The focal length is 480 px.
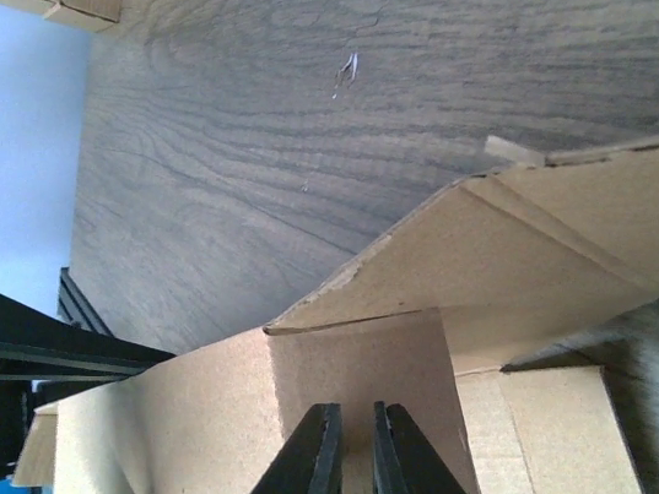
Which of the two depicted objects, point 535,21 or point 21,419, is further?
point 21,419

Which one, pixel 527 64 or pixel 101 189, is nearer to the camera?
pixel 527 64

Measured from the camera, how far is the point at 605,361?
134 millimetres

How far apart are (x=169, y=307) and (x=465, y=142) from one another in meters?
0.284

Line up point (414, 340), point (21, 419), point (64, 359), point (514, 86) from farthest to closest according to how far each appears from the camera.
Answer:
point (21, 419) → point (514, 86) → point (64, 359) → point (414, 340)

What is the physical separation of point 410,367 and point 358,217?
117mm

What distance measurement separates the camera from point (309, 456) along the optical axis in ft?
0.229

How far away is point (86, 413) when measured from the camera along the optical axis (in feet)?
0.618

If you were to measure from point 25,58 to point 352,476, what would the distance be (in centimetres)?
69.0

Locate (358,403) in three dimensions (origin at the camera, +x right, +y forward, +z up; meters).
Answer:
(0.006, 0.100, -0.033)

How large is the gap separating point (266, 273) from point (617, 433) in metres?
0.190

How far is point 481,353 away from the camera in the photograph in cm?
14.6

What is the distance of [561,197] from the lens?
8.6 centimetres

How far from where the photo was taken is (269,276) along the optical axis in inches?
10.70

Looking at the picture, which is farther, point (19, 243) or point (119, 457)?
point (19, 243)

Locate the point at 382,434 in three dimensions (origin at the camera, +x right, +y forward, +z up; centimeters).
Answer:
(0.9, 7.8, -3.1)

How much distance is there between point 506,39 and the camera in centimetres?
16.2

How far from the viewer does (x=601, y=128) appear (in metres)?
0.137

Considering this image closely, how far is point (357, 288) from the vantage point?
0.099 meters

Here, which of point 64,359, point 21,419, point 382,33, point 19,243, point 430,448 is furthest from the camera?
point 19,243

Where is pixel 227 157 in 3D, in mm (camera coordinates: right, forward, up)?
(-65, 313, 58)

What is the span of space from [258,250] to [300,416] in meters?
0.190

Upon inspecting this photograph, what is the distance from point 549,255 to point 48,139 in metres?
0.695
